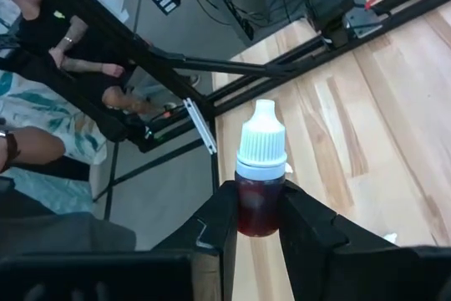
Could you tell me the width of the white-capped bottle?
~1.6cm.
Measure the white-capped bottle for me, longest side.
~4.8cm.
